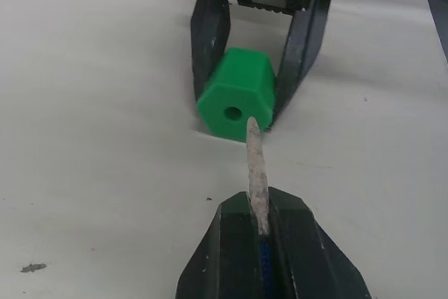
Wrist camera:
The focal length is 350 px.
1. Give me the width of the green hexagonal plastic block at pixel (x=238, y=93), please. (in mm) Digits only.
31
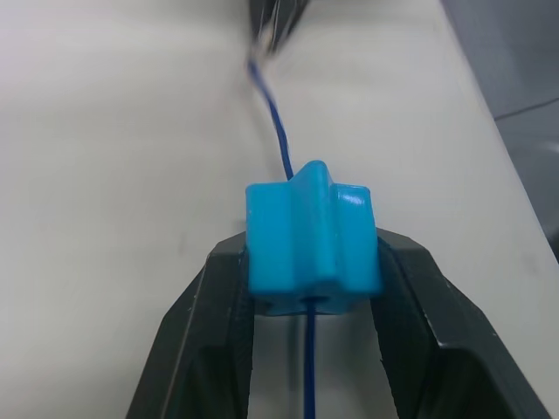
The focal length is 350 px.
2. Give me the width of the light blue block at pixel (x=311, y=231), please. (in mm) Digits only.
31
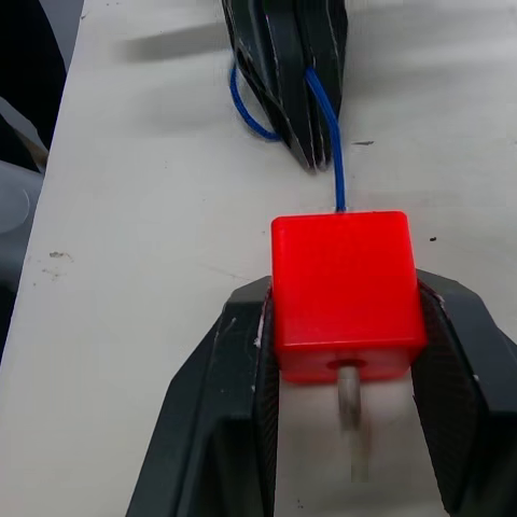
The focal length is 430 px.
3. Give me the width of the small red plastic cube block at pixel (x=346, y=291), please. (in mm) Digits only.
27
